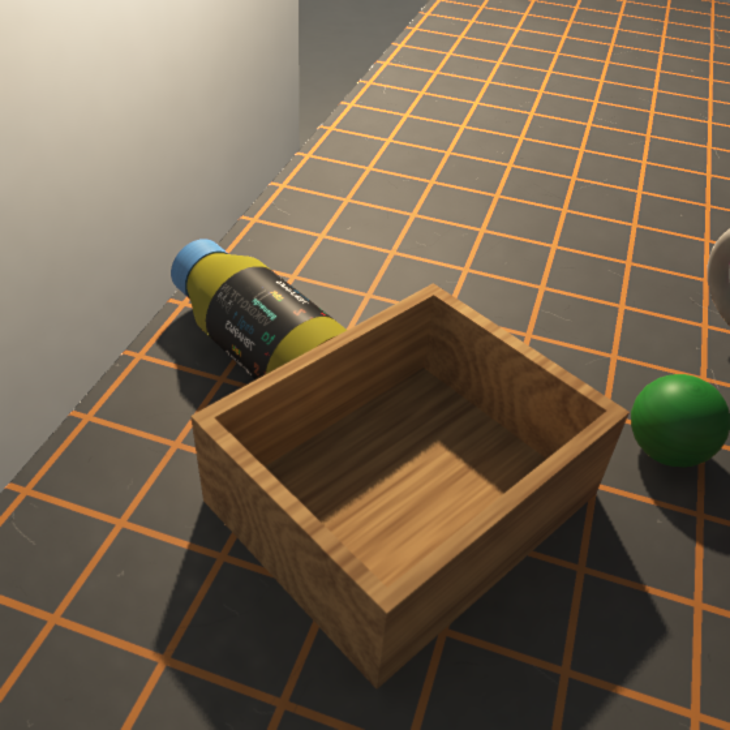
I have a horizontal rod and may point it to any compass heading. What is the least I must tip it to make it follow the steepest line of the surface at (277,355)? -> About 52°.
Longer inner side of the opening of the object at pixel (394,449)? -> About 0.115 m.
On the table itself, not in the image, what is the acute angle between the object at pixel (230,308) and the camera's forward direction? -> About 44°.
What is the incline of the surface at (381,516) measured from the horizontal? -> About 0°.
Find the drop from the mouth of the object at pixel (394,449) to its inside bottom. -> About 0.044 m.
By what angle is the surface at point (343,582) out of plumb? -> About 0°.
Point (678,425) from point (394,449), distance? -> About 0.117 m.
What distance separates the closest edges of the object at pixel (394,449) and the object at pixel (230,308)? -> About 0.006 m.
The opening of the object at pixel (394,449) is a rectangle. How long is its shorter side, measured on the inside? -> About 0.091 m.
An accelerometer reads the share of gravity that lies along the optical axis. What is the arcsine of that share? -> About 43°.
